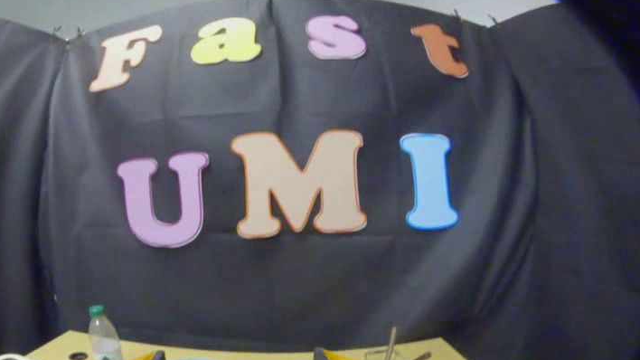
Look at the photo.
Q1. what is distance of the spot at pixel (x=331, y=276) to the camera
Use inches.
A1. 31.7

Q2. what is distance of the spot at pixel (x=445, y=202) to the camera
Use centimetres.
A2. 88.0

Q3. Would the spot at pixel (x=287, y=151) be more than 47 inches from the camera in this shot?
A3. No.

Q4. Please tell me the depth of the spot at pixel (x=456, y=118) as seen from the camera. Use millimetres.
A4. 960

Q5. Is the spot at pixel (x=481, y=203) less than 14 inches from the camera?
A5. No.

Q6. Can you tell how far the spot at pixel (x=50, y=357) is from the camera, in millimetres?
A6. 365

